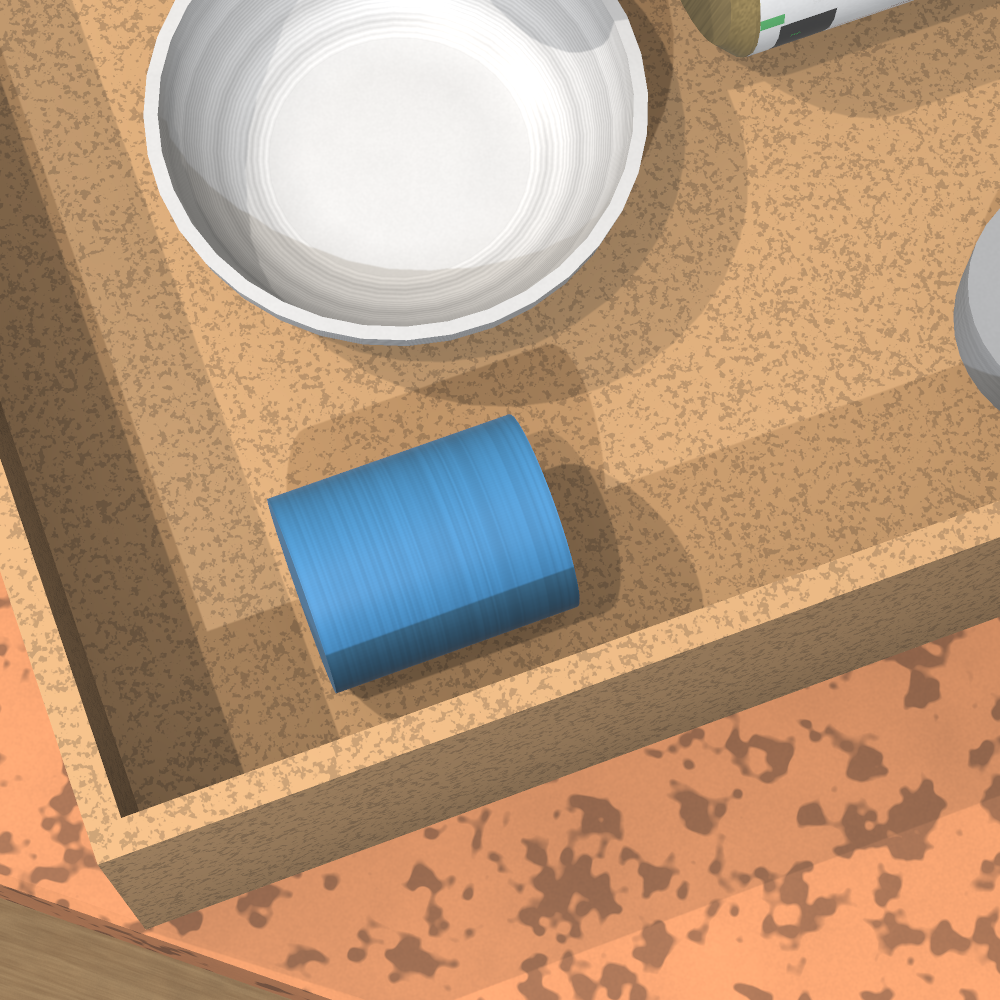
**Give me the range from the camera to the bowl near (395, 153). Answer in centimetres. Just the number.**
62

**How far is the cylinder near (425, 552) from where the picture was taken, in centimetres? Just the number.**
55

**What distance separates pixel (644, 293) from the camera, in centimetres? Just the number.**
61

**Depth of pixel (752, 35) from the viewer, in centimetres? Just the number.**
59

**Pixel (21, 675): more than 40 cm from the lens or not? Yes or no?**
Yes.

